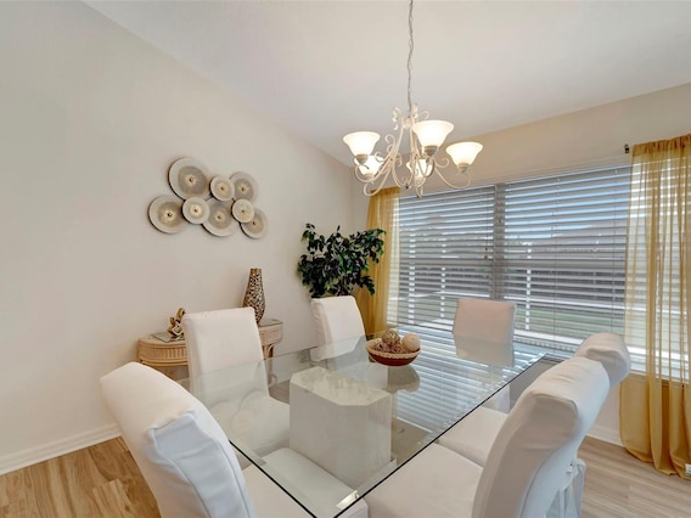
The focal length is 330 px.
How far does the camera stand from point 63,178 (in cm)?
217

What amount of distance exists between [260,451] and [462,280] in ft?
7.94

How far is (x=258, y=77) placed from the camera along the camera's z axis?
2605mm

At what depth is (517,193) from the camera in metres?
2.74

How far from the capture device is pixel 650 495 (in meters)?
1.79

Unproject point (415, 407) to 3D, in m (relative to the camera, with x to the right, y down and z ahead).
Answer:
(0.29, 0.61, 1.37)

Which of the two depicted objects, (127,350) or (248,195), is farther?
(248,195)

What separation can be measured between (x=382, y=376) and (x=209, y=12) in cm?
240

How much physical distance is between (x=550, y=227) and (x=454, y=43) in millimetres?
1524

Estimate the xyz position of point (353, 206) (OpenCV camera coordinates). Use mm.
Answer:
(97, -631, 3978)

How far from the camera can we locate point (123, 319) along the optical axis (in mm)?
2401

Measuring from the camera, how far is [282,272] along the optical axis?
331 centimetres

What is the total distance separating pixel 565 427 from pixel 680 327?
199 cm

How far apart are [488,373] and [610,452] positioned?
1.28 meters

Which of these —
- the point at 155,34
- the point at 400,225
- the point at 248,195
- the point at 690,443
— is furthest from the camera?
the point at 400,225

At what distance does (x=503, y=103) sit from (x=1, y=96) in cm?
324

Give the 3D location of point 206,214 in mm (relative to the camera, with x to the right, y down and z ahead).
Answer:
(-1135, -362, 2728)

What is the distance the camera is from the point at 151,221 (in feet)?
8.18

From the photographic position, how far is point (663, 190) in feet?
6.77

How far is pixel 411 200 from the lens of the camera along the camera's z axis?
3481mm

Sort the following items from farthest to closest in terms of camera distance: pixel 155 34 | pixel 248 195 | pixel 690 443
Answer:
1. pixel 248 195
2. pixel 155 34
3. pixel 690 443

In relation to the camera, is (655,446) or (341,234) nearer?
(655,446)
